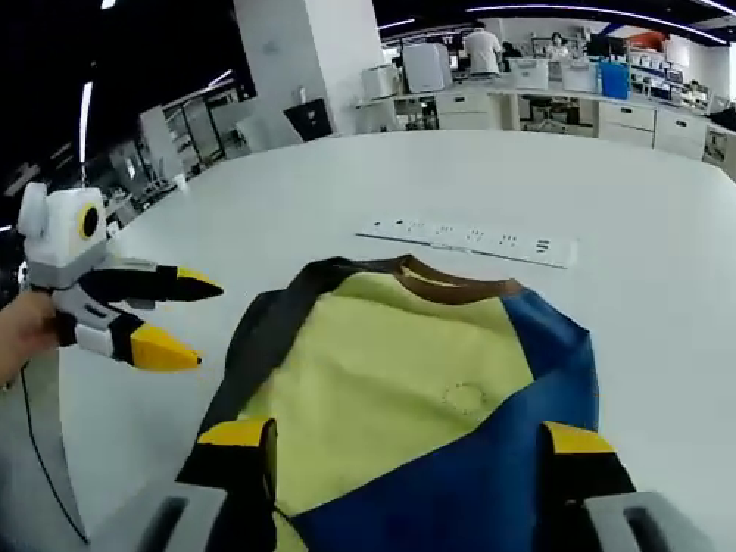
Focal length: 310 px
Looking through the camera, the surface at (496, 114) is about 77.2 in away.
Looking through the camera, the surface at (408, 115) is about 124.6 in away.
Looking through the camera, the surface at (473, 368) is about 8.5 in away.
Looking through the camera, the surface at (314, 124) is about 94.0 in away.
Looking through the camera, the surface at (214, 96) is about 198.0 in away.
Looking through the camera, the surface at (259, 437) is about 3.5 in away.
